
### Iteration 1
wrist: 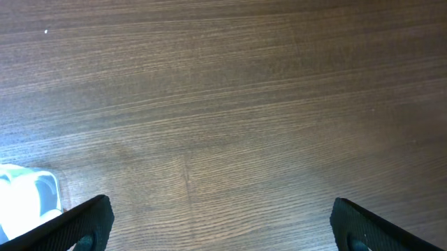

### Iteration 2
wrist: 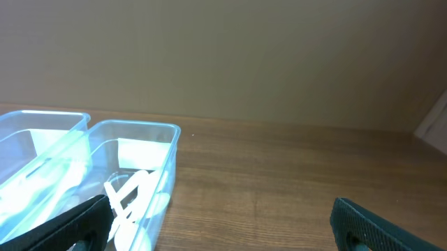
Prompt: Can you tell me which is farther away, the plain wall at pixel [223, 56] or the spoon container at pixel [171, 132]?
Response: The plain wall

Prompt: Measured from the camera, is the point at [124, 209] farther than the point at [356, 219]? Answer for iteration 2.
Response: Yes

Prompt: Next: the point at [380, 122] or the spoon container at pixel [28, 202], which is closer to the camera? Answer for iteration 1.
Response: The spoon container at pixel [28, 202]

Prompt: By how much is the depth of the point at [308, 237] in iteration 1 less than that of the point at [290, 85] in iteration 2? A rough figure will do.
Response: 33 cm

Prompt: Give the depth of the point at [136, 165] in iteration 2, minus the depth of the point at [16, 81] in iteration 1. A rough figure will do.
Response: 14 cm

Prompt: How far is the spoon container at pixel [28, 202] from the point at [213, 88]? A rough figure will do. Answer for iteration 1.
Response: 23 cm

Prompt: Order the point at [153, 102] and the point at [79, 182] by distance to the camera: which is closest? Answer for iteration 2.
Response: The point at [79, 182]

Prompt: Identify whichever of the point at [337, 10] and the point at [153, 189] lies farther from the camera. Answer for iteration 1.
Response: The point at [337, 10]

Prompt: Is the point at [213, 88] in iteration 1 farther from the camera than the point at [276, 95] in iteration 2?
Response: No

